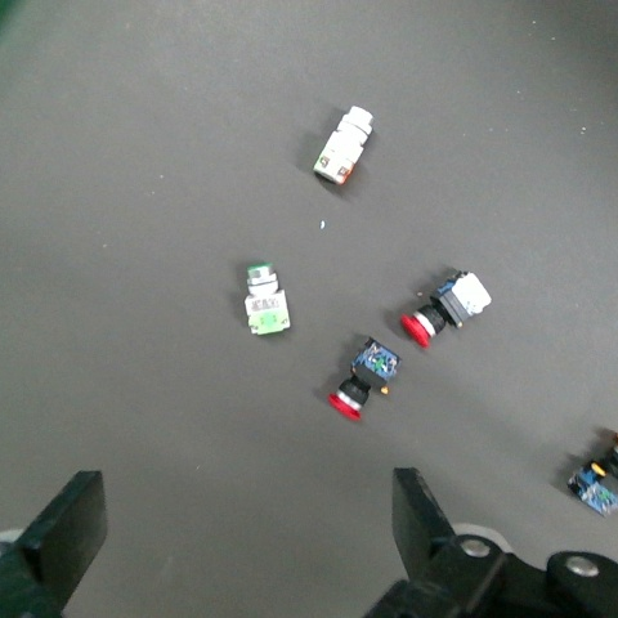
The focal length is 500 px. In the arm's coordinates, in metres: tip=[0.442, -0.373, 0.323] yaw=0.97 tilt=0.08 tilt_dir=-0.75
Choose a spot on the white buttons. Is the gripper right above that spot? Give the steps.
White buttons: at (267, 300)
Spot straight below the gripper: (274, 327)
Offset right in the image ≈ -0.006 m
Offset up in the image ≈ 0.025 m
Image right, in the arm's axes = (cos(yaw), sin(yaw)) = (cos(0.97), sin(0.97)) = (0.565, 0.825)
Image up, in the arm's axes = (-sin(yaw), cos(yaw)) = (-0.825, 0.565)
Move = offset right · image right + offset up · image up = -0.006 · (0.565, 0.825) + 0.025 · (-0.825, 0.565) = (-0.024, 0.009) m
New position = tip + move = (0.442, -0.373) + (-0.024, 0.009) = (0.418, -0.364) m
Length of the move = √((-0.024)² + 0.009²) = 0.026 m
Lined up (within 0.02 m)? 0.026 ≥ 0.02, so no
